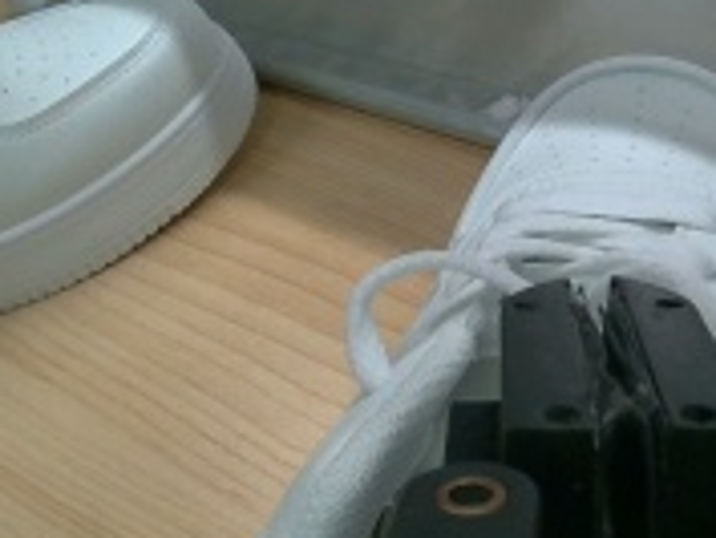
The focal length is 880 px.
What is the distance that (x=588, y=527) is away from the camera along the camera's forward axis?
0.07 m

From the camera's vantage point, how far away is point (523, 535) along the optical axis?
6.5 cm

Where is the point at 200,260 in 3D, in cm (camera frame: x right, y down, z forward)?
(-5.1, -0.2, 30.9)

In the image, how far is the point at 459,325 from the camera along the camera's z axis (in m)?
0.13

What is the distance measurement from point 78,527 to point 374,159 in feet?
0.50

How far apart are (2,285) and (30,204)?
1.20 inches

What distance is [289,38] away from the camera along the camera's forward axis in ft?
1.28

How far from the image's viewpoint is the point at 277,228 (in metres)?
0.31

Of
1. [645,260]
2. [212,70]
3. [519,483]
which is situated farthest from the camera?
[212,70]

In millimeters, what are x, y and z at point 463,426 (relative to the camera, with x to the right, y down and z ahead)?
(11, 17, 92)

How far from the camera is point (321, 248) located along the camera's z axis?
297 mm

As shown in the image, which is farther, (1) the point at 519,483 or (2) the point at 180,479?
(2) the point at 180,479

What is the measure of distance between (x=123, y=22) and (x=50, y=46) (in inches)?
0.96

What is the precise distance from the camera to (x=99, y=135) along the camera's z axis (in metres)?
0.30

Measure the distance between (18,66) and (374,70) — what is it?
0.13 meters

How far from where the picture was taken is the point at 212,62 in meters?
0.32

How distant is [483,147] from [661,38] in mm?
84

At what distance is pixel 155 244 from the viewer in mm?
321

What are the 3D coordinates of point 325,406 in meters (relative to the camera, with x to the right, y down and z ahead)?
(-0.008, 0.039, 0.251)

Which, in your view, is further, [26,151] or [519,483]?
[26,151]

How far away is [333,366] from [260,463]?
0.04 metres

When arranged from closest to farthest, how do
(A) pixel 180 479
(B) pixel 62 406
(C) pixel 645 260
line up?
(C) pixel 645 260 < (A) pixel 180 479 < (B) pixel 62 406

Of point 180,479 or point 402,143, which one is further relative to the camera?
point 402,143
